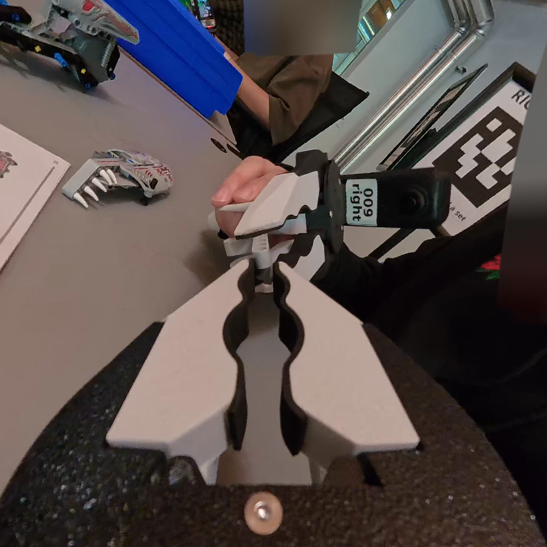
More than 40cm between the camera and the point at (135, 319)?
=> Nope.
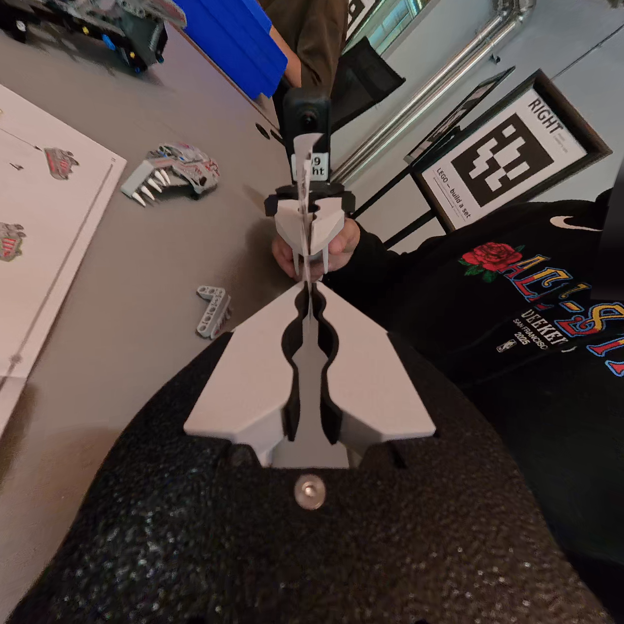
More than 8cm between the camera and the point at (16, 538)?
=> Yep.
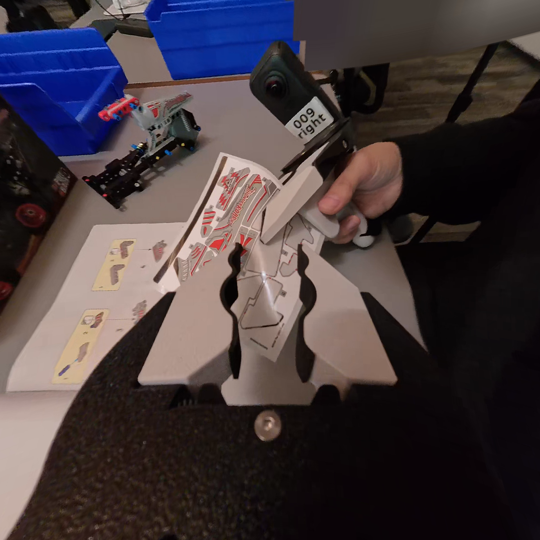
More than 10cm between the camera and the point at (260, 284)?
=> Yep.
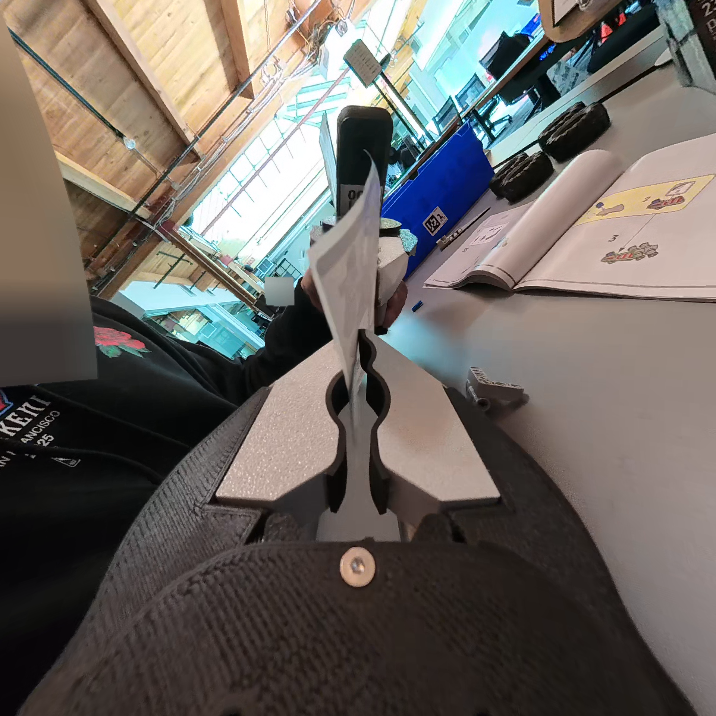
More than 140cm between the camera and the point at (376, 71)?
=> Yep.
